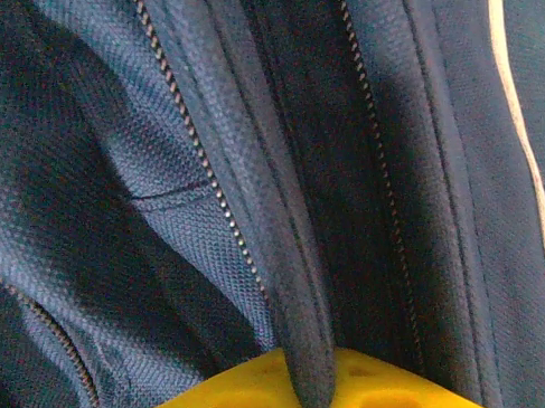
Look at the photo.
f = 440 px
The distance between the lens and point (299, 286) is 0.065 m.
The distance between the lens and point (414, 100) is 0.071 m.
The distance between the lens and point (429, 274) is 0.076 m.
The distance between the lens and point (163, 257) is 0.102 m.
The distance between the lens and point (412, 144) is 0.073 m.
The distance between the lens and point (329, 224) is 0.088 m.
